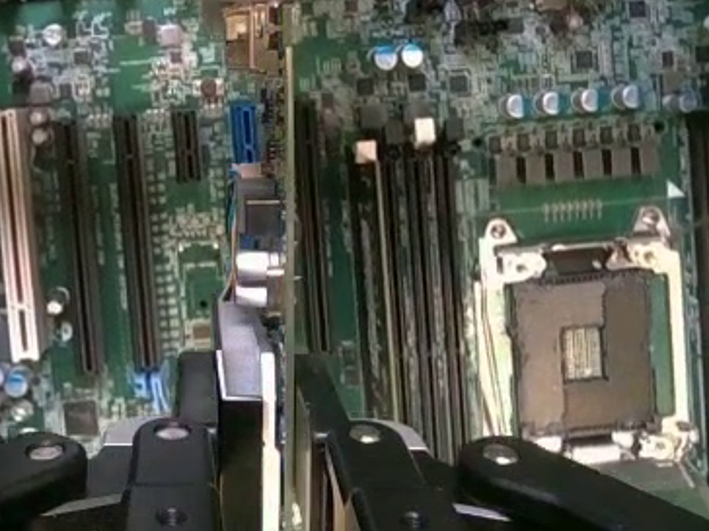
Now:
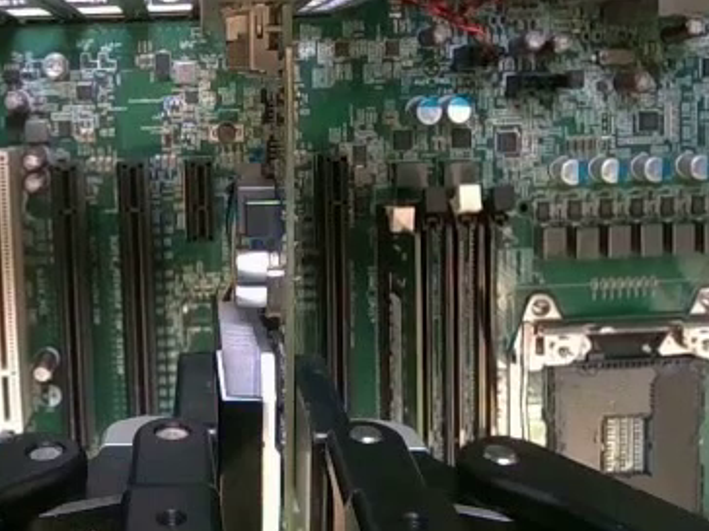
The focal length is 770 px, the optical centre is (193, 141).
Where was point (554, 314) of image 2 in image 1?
[510, 237]
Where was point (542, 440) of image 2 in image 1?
[507, 354]
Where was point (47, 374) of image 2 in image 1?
[59, 308]
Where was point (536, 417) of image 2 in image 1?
[500, 331]
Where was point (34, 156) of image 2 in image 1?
[38, 113]
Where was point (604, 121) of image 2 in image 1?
[545, 61]
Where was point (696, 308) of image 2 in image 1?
[638, 226]
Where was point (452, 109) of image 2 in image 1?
[406, 55]
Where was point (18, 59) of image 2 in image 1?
[21, 31]
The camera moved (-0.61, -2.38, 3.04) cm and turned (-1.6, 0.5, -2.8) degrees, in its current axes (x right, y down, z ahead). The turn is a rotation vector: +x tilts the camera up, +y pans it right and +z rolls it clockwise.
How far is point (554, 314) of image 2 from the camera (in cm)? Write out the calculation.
Same point in image 1: (510, 237)
Lens distortion: small
With the camera's turn undone = (510, 237) rotated by (1.6, -0.5, 2.8) degrees = (497, 230)
Shift in y = 230 - 314 = -84 px
Pixels from centre = 230 - 141 = 89 px
Depth = (focal length * move down - pixels from centre * move ahead) / shift = (770 * (-2.38) - 89 * 3.04) / (-84) = (-1832.6 - 270.56) / (-84) = -2103.16 / (-84) = 25.0 cm
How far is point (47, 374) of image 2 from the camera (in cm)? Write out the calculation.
Same point in image 1: (59, 308)
Lens distortion: small
With the camera's turn undone = (59, 308) rotated by (1.6, -0.5, 2.8) degrees = (45, 279)
Shift in y = 279 - 374 = -95 px
Pixels from centre = 279 - 141 = 138 px
Depth = (focal length * move down - pixels from centre * move ahead) / shift = (770 * (-2.38) - 138 * 3.04) / (-95) = (-1832.6 - 419.52) / (-95) = -2252.12 / (-95) = 23.7 cm
